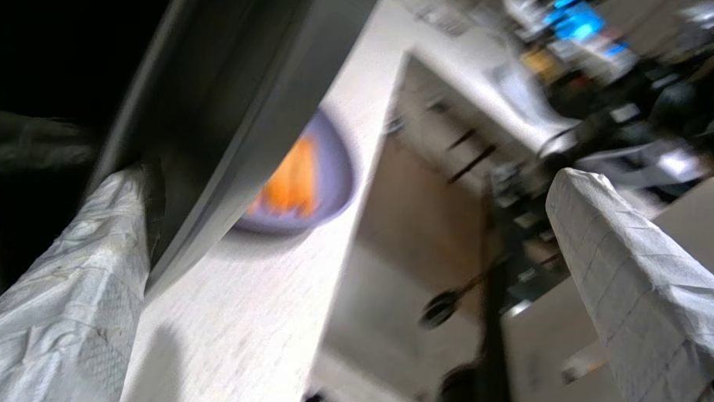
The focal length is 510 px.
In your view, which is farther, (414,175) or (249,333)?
(414,175)

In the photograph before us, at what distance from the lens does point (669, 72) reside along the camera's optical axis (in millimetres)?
657

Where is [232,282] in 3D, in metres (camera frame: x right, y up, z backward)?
(-0.072, -0.047, -0.286)

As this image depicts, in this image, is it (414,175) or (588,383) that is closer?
(588,383)

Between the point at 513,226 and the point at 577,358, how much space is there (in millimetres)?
240

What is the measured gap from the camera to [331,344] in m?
1.358

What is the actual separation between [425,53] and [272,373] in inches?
24.56

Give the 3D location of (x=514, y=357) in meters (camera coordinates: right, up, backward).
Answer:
(0.151, -0.152, -0.502)

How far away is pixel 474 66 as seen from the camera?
2.910 ft

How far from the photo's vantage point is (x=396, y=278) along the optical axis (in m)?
1.684

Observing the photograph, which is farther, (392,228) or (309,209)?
(392,228)

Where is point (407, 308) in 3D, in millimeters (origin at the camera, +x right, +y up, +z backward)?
(156, -342, -1626)

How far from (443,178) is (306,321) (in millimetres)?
2006

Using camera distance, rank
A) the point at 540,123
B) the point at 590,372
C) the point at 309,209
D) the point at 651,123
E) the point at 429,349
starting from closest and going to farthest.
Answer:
the point at 309,209 → the point at 590,372 → the point at 651,123 → the point at 540,123 → the point at 429,349

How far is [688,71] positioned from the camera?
0.651m

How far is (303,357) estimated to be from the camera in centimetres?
28.5

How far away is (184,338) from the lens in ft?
0.807

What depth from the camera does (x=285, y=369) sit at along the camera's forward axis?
274mm

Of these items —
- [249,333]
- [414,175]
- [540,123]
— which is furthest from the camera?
[414,175]

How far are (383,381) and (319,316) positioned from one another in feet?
3.807

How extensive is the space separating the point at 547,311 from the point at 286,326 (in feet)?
1.013

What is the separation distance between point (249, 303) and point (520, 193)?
52.1 centimetres

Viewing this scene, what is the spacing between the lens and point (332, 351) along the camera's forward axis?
4.405 ft
